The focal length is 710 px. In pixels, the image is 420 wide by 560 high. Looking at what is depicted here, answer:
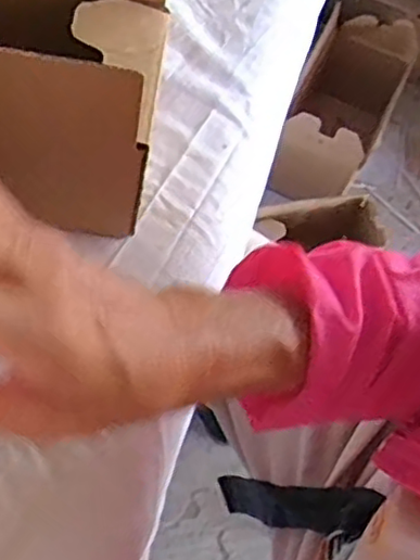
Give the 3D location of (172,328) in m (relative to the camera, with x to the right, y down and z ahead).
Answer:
(-0.014, 0.018, 0.264)

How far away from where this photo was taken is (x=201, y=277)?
45.1 cm

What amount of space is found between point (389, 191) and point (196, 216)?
90.8 cm

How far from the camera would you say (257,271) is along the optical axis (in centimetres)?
34.8

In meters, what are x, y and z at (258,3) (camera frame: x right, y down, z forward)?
(0.039, -0.219, 0.551)

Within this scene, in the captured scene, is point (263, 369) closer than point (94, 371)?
No

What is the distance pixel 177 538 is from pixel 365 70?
86.3 cm

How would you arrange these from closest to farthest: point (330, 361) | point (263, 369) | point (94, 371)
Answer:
point (94, 371) → point (263, 369) → point (330, 361)

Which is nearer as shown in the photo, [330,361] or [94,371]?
[94,371]

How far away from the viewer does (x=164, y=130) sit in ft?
1.610

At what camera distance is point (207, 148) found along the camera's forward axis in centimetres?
49.5

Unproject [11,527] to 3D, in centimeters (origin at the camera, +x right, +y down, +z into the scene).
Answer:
(-10.6, 13.2, 38.3)

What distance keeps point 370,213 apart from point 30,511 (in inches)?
31.65

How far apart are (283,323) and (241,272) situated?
69 mm

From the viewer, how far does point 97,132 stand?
13.50 inches

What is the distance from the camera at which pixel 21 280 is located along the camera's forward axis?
0.214 metres

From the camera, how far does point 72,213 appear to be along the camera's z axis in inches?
17.54

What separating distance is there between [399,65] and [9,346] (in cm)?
118.2

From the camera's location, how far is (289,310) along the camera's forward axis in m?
0.305

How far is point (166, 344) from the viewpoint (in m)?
0.256

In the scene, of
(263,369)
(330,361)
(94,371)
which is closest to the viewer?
(94,371)

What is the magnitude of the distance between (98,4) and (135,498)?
27.2 cm
